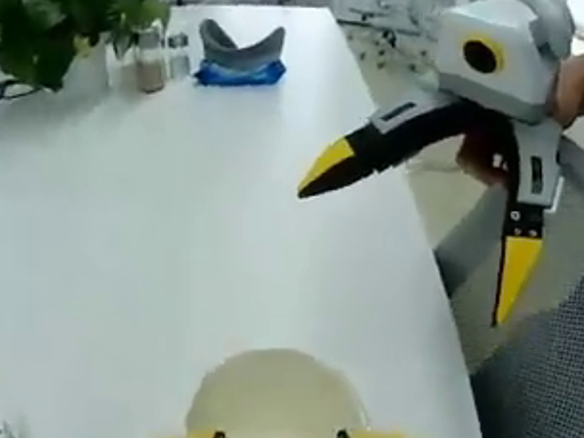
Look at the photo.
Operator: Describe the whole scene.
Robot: A long white table runs away from the camera, with a leafy green plant, small containers and a grey curved item on a blue packet toward the far end. On the right, a hand holds a grey and black gripper with yellow-tipped fingers. A round, pale cream object sits at the near end, with bits of yellow at the bottom edge of the view.
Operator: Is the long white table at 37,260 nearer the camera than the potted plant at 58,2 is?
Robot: Yes.
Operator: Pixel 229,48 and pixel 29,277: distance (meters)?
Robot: ~0.557 m.
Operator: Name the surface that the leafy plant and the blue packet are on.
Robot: They are on a white table.
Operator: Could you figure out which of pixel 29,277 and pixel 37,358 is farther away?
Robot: Pixel 29,277.
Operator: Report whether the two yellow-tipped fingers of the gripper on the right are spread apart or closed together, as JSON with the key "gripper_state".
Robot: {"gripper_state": "spread apart"}
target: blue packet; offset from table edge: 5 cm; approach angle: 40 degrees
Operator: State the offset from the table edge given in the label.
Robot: The label gives an offset of 5 cm from the table edge.
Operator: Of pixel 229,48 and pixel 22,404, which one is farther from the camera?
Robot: Pixel 229,48.
